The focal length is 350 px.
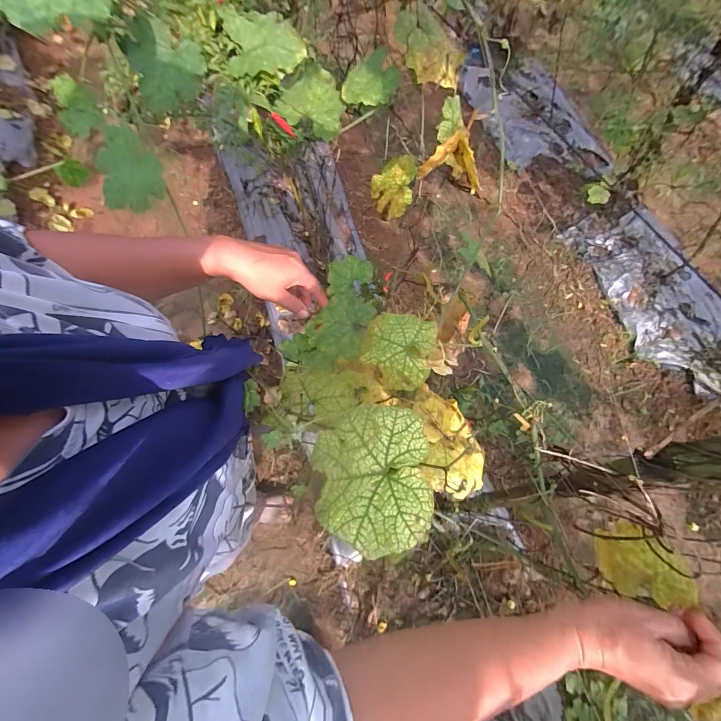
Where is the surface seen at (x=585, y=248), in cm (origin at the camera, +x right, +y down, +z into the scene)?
(107.4, -53.5, 165.9)

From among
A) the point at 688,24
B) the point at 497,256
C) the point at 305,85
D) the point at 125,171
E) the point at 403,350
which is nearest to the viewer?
the point at 403,350

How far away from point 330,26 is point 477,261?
3.987 ft

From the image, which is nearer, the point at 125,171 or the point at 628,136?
the point at 125,171

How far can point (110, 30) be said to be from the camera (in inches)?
17.08

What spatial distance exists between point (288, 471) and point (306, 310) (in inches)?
37.32

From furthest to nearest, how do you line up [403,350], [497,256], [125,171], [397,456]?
[497,256], [125,171], [403,350], [397,456]

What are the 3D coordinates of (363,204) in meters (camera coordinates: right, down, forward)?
(0.014, -0.792, 1.759)

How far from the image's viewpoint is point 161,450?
217mm

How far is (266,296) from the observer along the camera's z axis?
43.3 cm

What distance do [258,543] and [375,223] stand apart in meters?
1.439

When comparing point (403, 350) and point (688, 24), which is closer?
point (403, 350)

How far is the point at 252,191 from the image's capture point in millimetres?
1554

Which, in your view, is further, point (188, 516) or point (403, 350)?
point (403, 350)

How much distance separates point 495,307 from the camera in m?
1.611

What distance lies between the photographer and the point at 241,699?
213 mm

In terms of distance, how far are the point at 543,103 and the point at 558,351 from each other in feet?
5.046

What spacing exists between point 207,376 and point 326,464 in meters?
0.135

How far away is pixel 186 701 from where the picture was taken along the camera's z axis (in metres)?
0.195

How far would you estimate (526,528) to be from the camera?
116.5cm

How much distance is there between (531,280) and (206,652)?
5.895 feet

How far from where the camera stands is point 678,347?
4.806 feet

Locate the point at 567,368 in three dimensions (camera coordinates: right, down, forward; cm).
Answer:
(90.9, 3.6, 152.7)
